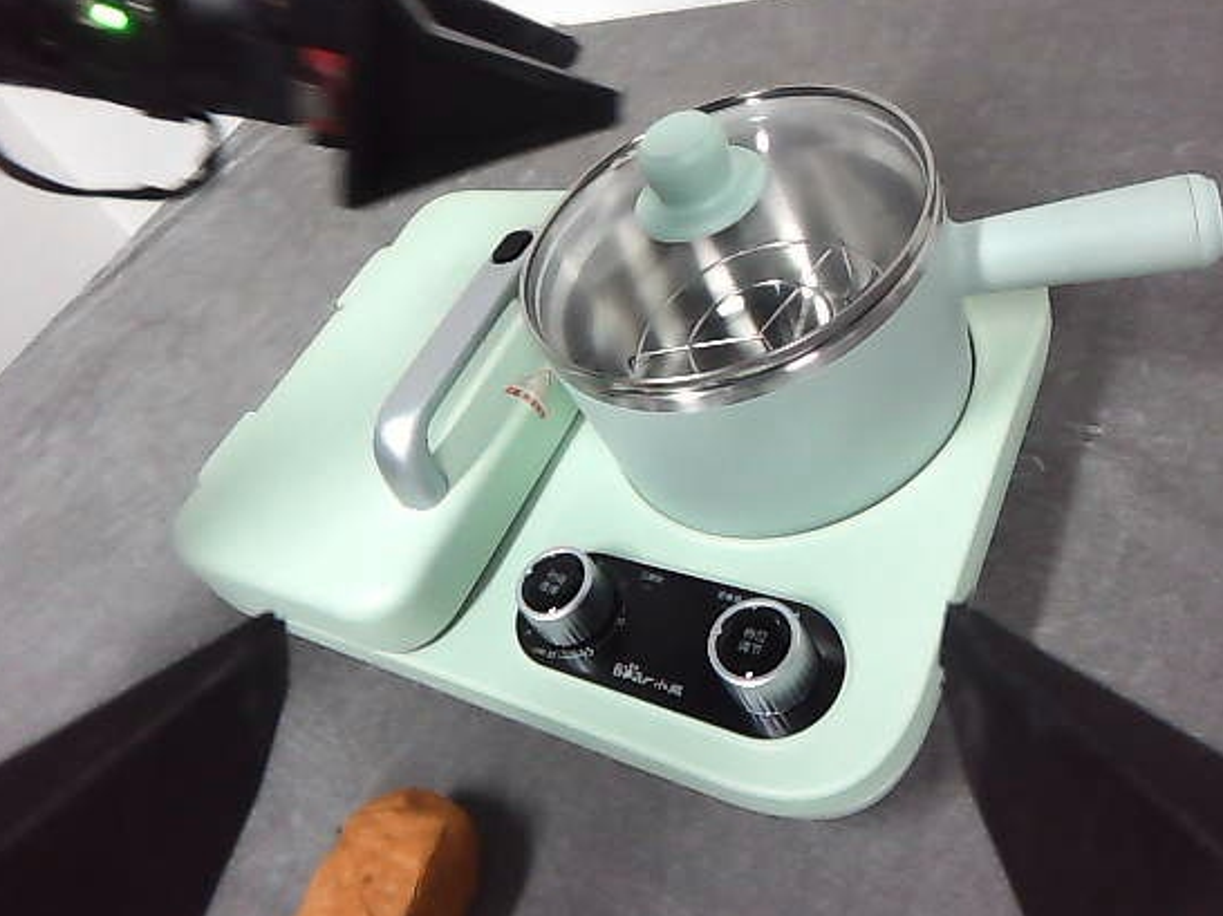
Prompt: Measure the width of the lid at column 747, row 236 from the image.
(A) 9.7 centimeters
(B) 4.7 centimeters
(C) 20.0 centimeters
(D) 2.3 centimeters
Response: (A)

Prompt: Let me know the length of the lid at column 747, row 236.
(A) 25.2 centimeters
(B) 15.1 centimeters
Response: (B)

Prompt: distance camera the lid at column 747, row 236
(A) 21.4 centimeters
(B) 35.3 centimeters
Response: (B)

